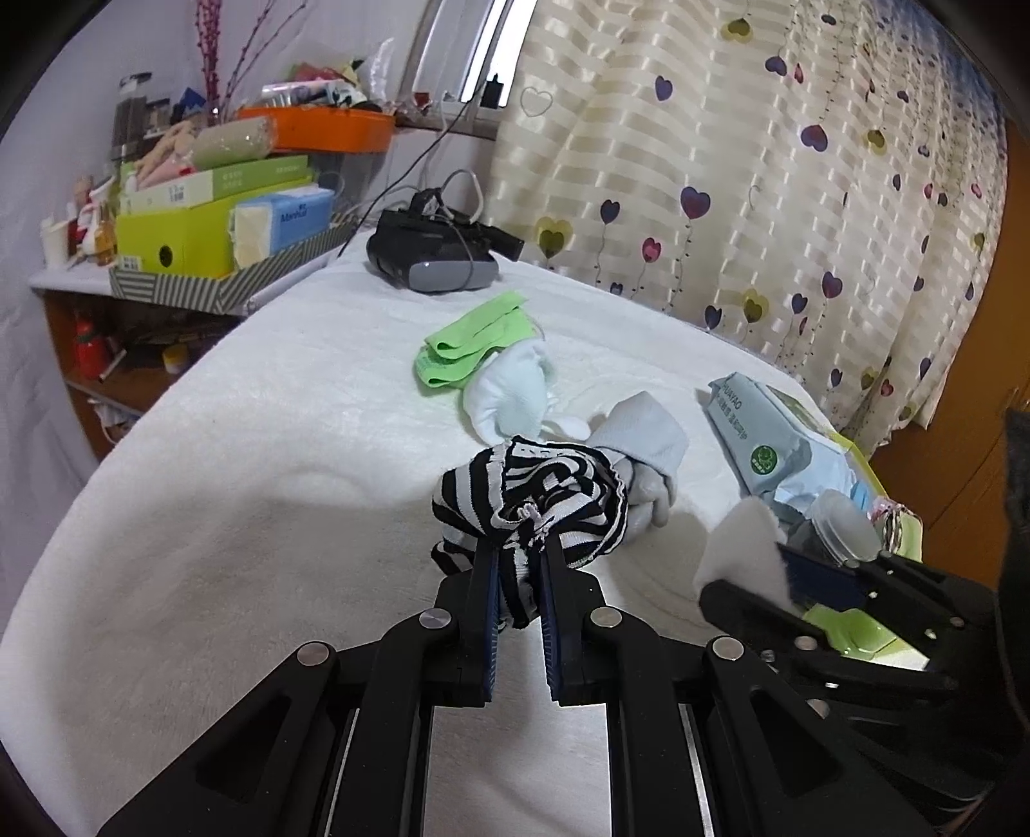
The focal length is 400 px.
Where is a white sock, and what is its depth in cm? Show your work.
Position in the image: (508, 393)
Edge pixels: (475, 431), (548, 392)
Size in the image = √((548 - 475)² + (431 - 392)²) = 83 px
Actual size ≈ 4.8 cm
Depth = focal length × actual size / size in the image = 400 × 4.8 / 83 = 23.1 cm
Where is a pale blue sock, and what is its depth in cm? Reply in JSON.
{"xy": [644, 443], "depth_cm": 21.6}
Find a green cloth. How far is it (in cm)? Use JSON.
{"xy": [476, 340], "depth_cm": 26.0}
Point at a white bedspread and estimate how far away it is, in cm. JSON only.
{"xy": [244, 451], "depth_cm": 18.2}
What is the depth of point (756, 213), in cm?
56.1
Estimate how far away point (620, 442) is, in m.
0.216
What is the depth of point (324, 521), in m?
0.169
